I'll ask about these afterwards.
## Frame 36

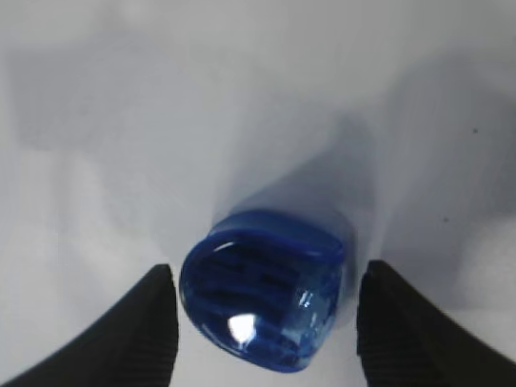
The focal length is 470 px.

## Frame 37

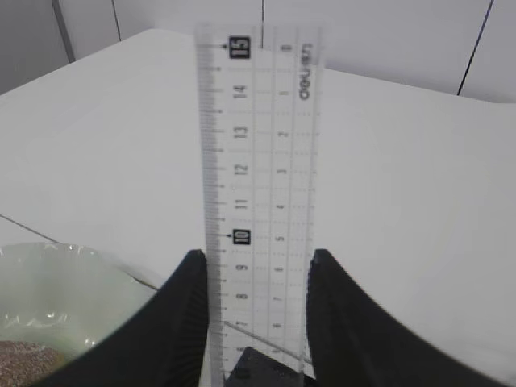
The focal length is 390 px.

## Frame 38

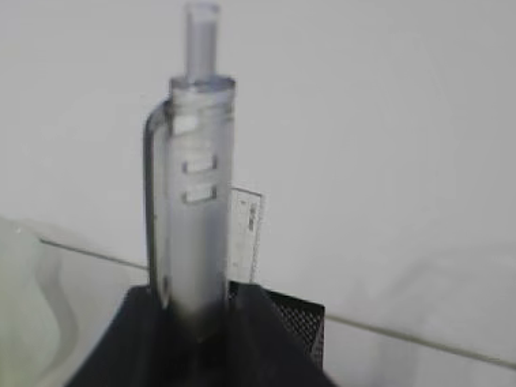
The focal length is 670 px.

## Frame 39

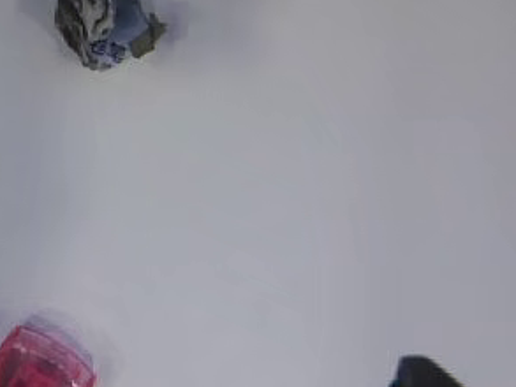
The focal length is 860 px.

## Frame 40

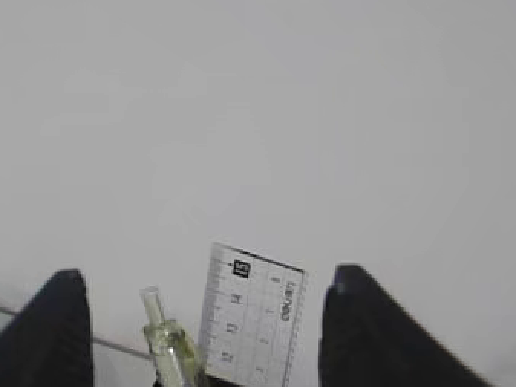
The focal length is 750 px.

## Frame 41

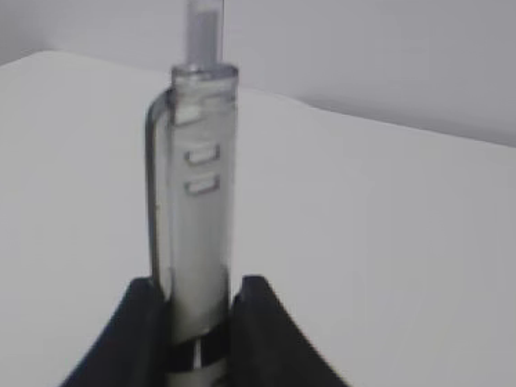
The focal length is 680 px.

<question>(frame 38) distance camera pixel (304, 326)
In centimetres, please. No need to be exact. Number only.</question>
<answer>29</answer>
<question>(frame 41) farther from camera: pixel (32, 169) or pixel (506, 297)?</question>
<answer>pixel (32, 169)</answer>
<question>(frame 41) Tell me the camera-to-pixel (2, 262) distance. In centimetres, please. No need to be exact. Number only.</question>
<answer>51</answer>
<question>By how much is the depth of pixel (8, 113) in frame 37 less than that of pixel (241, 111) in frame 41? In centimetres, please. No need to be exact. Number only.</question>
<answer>18</answer>
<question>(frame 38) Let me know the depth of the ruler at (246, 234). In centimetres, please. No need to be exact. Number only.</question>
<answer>28</answer>
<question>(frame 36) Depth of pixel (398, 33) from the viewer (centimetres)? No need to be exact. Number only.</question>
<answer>11</answer>
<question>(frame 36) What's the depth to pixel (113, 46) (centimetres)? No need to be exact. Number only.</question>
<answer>13</answer>
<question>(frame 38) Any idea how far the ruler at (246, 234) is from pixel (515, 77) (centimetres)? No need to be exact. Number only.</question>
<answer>35</answer>
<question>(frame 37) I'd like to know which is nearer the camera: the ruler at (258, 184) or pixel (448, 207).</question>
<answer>ruler at (258, 184)</answer>
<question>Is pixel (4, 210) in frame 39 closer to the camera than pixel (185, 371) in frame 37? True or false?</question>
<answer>False</answer>
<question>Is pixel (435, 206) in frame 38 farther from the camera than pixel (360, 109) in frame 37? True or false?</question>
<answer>False</answer>
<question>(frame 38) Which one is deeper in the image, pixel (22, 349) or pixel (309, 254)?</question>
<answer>pixel (309, 254)</answer>
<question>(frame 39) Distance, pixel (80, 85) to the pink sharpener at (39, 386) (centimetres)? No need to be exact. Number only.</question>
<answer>11</answer>
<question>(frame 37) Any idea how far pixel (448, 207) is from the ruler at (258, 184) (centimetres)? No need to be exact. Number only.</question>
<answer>43</answer>
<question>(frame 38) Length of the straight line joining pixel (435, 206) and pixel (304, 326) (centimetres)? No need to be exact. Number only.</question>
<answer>20</answer>
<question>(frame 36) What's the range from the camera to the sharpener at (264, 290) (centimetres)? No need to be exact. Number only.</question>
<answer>12</answer>
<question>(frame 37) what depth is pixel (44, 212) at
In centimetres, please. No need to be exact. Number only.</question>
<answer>46</answer>
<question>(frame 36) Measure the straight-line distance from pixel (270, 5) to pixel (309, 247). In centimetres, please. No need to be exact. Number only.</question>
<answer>6</answer>
